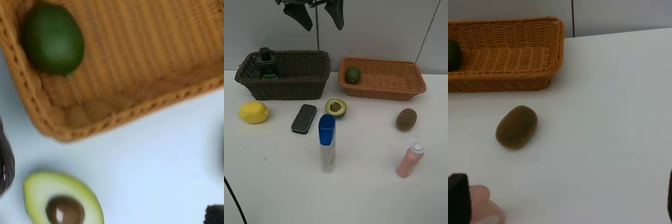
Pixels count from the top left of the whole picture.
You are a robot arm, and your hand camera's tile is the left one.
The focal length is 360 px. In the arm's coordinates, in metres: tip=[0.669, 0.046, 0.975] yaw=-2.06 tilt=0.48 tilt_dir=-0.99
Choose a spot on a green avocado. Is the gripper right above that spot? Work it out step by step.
Green avocado: at (53, 38)
Where the gripper would land: (15, 162)
Error right in the image ~ 0.031 m
Error up in the image ~ 0.119 m
Image right, in the arm's axes = (cos(yaw), sin(yaw)) = (cos(-2.06), sin(-2.06)) = (-0.470, -0.883)
Image up, in the arm's axes = (-sin(yaw), cos(yaw)) = (0.883, -0.470)
Move = error right * image right + error up * image up = 0.031 * (-0.470, -0.883) + 0.119 * (0.883, -0.470) = (0.091, -0.083) m
Goal = tip + move = (0.669, 0.046) + (0.091, -0.083) = (0.760, -0.037) m
Length of the move = sqrt(0.091**2 + (-0.083)**2) = 0.123 m
Lined up (within 0.02 m)? 0.123 >= 0.02, so no
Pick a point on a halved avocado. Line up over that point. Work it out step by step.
Halved avocado: at (64, 208)
Where the gripper would land: (15, 162)
Error right in the image ~ 0.043 m
Error up in the image ~ -0.042 m
Image right, in the arm's axes = (cos(yaw), sin(yaw)) = (cos(-2.06), sin(-2.06)) = (-0.470, -0.883)
Image up, in the arm's axes = (-sin(yaw), cos(yaw)) = (0.883, -0.470)
Move = error right * image right + error up * image up = 0.043 * (-0.470, -0.883) + (-0.042) * (0.883, -0.470) = (-0.057, -0.018) m
Goal = tip + move = (0.669, 0.046) + (-0.057, -0.018) = (0.612, 0.028) m
Length of the move = sqrt((-0.057)**2 + (-0.018)**2) = 0.060 m
Lined up already (within 0.02 m)? 0.060 >= 0.02, so no
